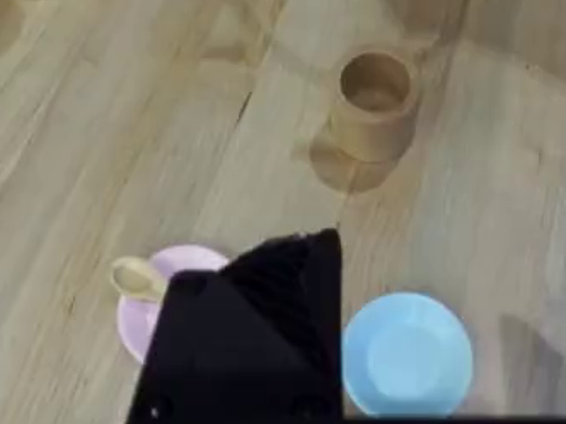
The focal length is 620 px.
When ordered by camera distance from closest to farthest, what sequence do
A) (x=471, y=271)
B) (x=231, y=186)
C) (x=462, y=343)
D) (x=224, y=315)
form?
(x=224, y=315) < (x=462, y=343) < (x=471, y=271) < (x=231, y=186)

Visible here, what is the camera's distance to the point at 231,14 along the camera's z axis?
0.479 meters

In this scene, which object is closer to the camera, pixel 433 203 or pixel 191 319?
pixel 191 319

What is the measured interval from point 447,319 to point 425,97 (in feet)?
0.532

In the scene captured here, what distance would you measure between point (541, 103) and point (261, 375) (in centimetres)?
37.2

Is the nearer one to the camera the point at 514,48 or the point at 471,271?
the point at 471,271

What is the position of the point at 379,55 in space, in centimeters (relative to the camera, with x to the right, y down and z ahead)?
(6.1, -10.0, 38.8)

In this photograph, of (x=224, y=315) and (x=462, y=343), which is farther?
(x=462, y=343)

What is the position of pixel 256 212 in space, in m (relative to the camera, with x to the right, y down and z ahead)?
(-0.017, 0.000, 0.417)

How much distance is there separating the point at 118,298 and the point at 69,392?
0.061m

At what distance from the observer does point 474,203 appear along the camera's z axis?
402 mm

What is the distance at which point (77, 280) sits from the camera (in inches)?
16.23

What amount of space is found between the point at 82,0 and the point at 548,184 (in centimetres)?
37.6

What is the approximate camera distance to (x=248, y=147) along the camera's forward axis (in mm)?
435

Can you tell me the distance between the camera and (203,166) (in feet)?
1.421

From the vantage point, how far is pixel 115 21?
48.7cm

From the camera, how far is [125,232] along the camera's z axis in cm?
42.1

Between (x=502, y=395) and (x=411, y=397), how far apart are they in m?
0.054

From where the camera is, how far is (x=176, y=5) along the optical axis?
1.600 ft

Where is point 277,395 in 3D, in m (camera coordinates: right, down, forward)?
(-0.001, 0.034, 0.116)

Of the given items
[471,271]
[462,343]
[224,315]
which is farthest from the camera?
[471,271]

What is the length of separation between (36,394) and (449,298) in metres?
0.255

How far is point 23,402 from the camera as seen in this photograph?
0.387m
